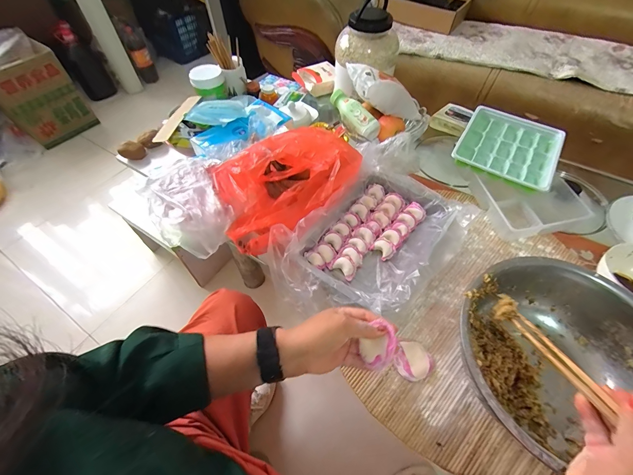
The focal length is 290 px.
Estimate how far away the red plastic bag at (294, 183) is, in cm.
60.4
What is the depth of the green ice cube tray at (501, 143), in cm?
65.9
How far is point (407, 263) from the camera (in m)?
0.554
